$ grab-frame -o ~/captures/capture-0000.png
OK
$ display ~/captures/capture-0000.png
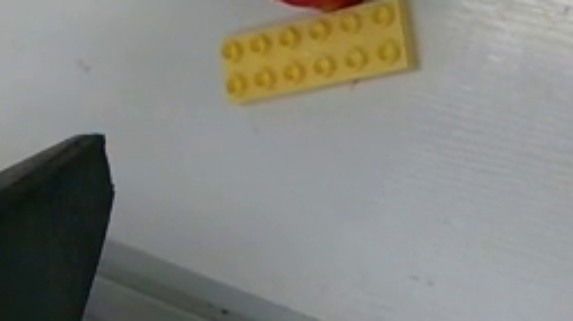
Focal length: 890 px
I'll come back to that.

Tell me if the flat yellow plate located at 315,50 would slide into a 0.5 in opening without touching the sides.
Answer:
no
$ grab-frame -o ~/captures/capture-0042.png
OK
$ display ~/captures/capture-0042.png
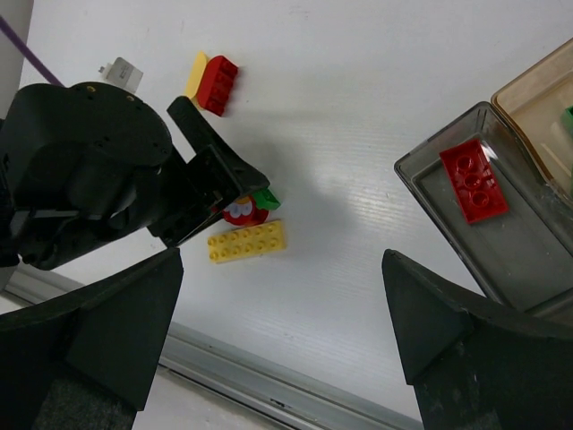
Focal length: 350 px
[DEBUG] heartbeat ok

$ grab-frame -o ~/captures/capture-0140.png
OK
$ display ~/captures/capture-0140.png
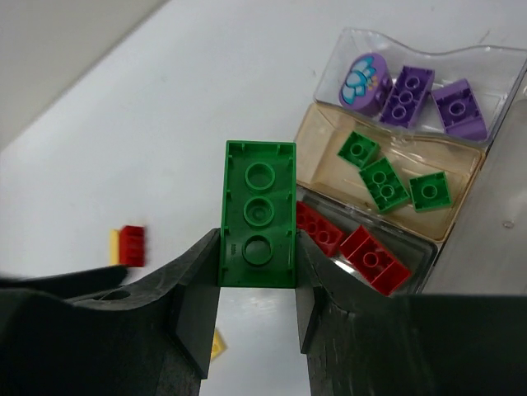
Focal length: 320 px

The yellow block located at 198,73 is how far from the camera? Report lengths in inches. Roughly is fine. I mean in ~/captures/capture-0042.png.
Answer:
Looks like 16 in.
